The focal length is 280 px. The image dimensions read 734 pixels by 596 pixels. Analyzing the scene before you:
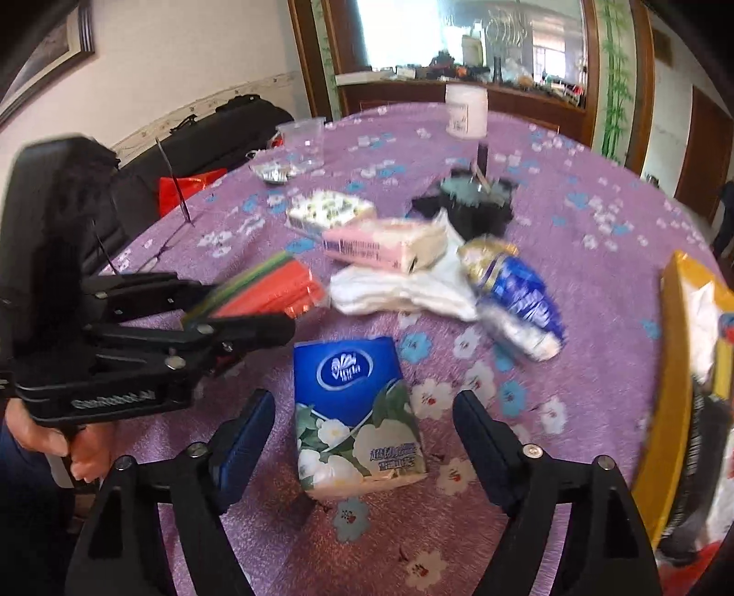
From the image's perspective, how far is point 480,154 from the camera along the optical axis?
17.4 cm

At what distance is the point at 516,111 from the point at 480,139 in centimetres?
70.6

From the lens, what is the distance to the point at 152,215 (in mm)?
869

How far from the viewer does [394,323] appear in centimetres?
17.9

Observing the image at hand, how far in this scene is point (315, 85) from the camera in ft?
4.11

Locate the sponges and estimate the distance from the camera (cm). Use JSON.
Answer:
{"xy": [271, 289], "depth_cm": 14.5}

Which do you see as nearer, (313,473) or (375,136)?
(313,473)

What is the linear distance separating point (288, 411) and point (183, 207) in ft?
1.13

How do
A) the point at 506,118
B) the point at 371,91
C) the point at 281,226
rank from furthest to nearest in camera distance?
the point at 371,91, the point at 506,118, the point at 281,226

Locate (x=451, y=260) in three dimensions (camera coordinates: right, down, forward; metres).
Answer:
(0.065, -0.041, 0.197)

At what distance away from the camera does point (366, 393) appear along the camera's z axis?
0.12 meters

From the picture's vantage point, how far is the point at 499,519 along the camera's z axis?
0.315ft

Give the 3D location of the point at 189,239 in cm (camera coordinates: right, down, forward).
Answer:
(-22.3, -10.0, 30.7)

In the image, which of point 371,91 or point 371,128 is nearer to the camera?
point 371,128

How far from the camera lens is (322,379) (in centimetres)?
12.6

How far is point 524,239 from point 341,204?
6.84 inches

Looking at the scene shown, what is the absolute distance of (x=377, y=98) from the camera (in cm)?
109.5

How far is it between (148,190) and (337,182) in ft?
3.44
